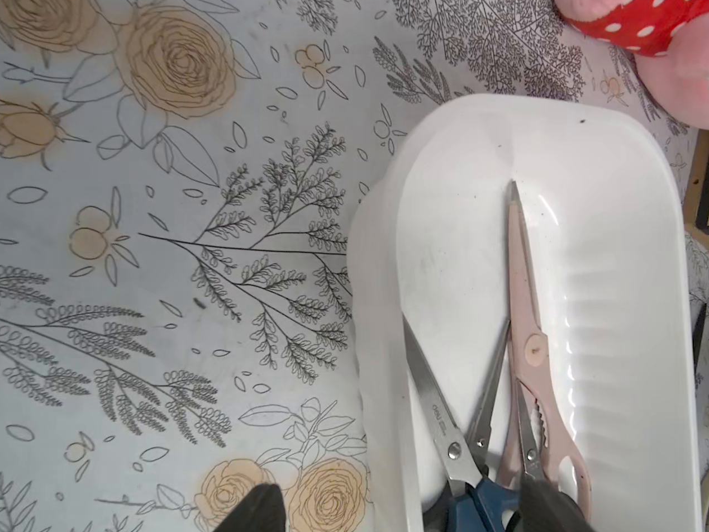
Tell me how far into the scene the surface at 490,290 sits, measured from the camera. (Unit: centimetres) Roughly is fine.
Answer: 20 cm or so.
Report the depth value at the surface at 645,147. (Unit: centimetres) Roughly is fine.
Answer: Looks like 15 cm.
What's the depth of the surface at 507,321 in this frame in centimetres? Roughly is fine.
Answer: Close to 20 cm.
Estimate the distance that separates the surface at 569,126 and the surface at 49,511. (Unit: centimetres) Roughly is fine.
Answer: Estimated: 23 cm.
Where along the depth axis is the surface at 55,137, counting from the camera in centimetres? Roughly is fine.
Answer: Looks like 14 cm.
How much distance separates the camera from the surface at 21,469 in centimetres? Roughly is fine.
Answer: The surface at 21,469 sits about 13 cm away.
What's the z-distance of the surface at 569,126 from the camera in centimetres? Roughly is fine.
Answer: Roughly 15 cm.
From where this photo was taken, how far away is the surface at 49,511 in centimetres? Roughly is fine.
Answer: About 13 cm.
